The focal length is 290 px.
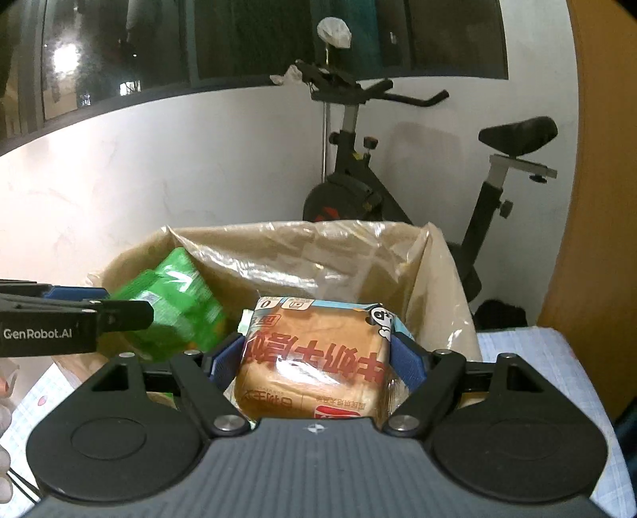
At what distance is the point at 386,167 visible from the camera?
135.0 cm

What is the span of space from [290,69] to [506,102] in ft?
3.506

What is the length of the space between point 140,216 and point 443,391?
3.964 ft

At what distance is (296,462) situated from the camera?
0.045 m

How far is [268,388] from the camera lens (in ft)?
0.361

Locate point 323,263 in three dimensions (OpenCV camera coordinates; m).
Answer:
(0.008, 0.001, 0.273)

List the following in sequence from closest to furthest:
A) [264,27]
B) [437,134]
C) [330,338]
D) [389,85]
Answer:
[330,338] → [389,85] → [437,134] → [264,27]

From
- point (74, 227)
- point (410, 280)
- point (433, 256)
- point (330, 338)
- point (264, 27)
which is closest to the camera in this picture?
point (330, 338)

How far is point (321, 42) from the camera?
4.424 ft

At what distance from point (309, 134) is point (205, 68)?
0.641 m

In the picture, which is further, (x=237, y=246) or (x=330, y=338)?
(x=237, y=246)

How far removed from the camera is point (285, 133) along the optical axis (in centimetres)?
134.7

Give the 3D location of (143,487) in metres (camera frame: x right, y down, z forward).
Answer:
(-0.029, 0.037, 0.032)

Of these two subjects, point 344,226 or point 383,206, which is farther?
point 383,206

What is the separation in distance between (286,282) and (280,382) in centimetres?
17.8

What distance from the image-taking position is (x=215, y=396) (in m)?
0.067

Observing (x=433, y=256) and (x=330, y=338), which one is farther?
(x=433, y=256)

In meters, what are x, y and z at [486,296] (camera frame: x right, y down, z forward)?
(0.765, 0.153, 1.164)

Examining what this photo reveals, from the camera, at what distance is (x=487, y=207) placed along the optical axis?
783 millimetres

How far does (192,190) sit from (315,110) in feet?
2.547

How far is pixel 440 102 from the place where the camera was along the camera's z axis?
965 millimetres

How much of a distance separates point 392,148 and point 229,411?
139.2 centimetres

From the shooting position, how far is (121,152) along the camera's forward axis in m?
0.890
